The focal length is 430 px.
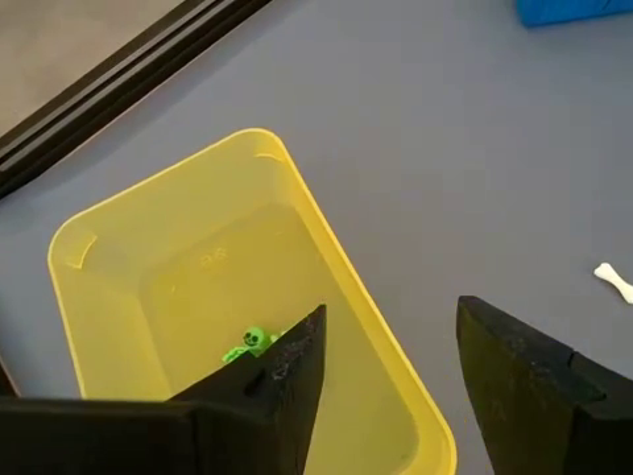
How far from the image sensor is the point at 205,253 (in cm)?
27.1

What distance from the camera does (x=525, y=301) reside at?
0.227m

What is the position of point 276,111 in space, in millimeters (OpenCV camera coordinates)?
(-28, -90, 308)

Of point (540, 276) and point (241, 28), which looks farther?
point (241, 28)

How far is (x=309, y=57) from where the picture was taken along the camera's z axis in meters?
0.322

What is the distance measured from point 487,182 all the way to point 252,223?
14.8 centimetres

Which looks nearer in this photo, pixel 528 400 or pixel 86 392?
pixel 528 400

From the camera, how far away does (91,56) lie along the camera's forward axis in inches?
63.94

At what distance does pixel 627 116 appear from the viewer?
0.258 metres

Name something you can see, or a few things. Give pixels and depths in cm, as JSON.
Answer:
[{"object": "yellow tub", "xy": [166, 264], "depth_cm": 27.1}]

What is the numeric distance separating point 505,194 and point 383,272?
89 millimetres

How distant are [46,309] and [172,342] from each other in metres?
0.091

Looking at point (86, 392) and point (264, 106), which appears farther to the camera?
point (264, 106)

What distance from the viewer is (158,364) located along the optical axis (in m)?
0.249

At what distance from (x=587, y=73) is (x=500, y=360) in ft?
0.930

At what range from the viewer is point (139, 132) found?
0.322 m

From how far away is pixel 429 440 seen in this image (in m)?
0.204

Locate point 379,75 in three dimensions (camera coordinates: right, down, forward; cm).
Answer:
(4.5, -11.6, 30.5)
